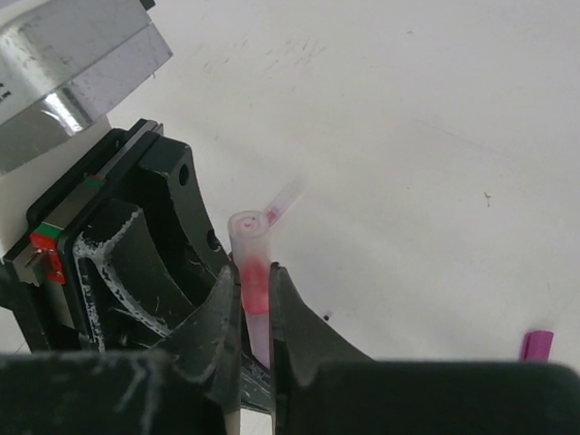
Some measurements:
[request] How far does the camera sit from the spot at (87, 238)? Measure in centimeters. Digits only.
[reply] 11.9
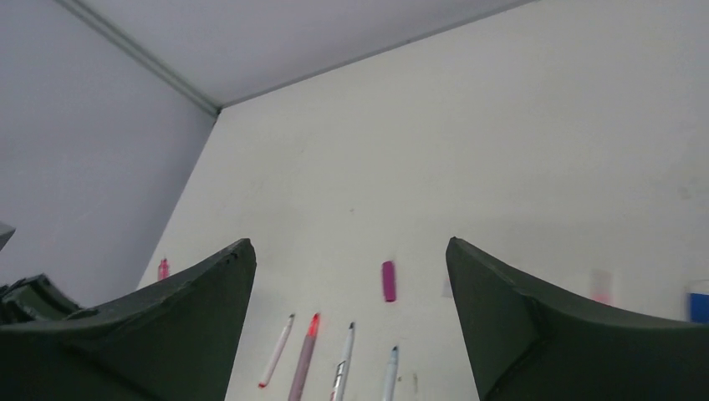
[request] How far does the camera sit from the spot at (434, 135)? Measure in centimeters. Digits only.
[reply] 44.7
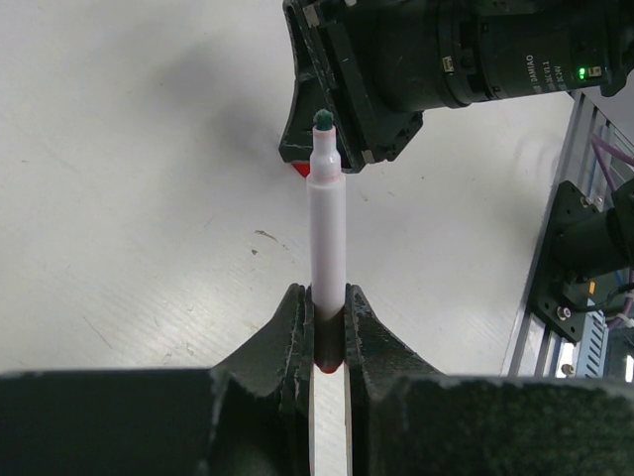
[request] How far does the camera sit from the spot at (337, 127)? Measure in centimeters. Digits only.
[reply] 24.2
